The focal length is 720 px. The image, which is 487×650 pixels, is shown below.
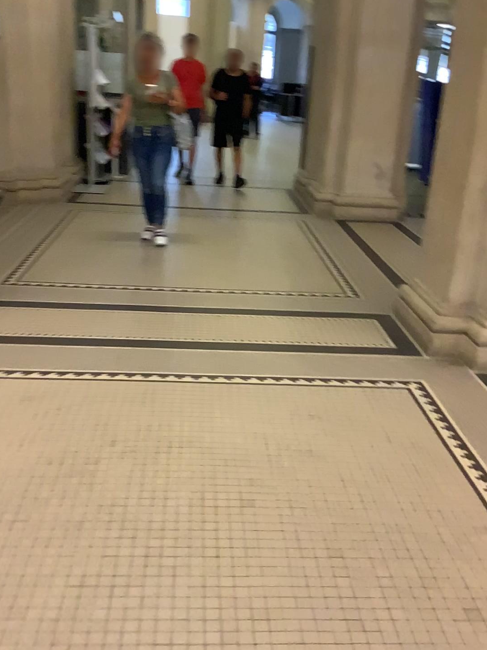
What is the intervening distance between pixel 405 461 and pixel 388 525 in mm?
470

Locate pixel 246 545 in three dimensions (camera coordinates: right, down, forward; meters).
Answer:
(0.01, 0.70, 2.31)

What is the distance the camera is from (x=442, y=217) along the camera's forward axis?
157 inches

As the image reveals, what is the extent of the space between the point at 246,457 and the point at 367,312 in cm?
198

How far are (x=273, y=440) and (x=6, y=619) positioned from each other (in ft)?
4.28

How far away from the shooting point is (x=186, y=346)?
390cm

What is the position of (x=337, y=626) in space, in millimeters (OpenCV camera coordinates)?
(257, 819, 1995)

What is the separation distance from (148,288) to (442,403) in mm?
2088

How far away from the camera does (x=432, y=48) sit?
383cm

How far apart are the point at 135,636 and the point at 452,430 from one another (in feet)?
5.67

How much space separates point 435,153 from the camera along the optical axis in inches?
155

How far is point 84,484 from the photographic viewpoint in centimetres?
257

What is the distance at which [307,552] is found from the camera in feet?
7.51

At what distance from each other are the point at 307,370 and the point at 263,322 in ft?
2.16

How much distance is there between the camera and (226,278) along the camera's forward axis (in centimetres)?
489

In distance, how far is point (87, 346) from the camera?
3789 mm

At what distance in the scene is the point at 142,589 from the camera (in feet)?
6.86

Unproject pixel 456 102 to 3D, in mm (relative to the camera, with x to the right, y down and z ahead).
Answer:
(1130, -1179, 3754)
